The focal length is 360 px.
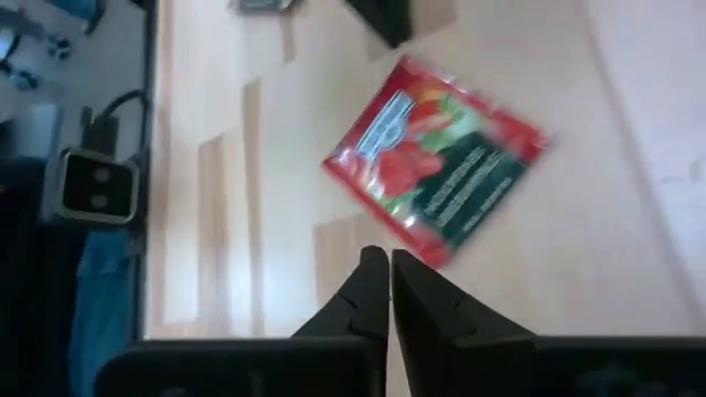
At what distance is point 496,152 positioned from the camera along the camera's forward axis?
0.138 metres

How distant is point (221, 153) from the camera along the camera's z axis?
0.734 feet

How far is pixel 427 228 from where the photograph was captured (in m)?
0.144

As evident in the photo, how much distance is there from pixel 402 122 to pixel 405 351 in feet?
0.340

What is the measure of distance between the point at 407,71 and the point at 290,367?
0.505 ft

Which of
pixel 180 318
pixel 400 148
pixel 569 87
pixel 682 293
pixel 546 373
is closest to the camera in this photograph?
pixel 546 373

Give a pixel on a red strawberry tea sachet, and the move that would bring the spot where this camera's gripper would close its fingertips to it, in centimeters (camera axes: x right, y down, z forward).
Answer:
(435,160), offset (2.3, -3.5, 4.0)

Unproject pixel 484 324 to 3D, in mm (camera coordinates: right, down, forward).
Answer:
(23, 22, 62)

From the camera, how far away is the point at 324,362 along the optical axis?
3.5 cm

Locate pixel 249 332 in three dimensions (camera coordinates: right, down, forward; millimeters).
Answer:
(-54, 68, 184)

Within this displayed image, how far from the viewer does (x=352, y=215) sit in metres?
0.166

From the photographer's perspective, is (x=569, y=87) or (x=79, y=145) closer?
(x=569, y=87)

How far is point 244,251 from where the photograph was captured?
197 millimetres

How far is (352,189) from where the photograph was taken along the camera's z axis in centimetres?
16.8

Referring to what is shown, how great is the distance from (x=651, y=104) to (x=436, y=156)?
72 mm

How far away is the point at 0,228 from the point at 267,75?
511mm

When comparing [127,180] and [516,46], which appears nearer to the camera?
[516,46]

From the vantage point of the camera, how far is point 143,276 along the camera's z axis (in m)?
0.242
